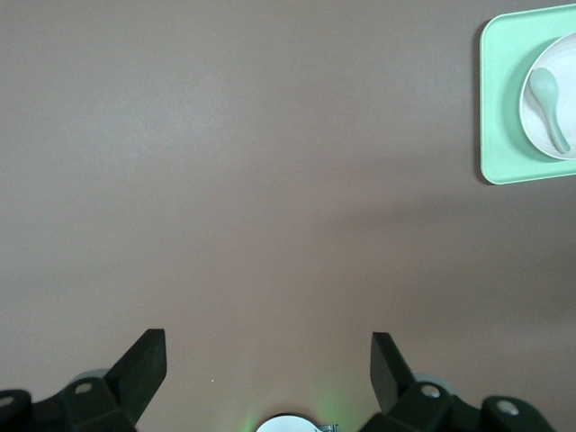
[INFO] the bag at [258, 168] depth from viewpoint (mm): No bag in this image
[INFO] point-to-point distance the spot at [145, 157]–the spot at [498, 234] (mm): 632
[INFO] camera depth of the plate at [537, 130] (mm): 570
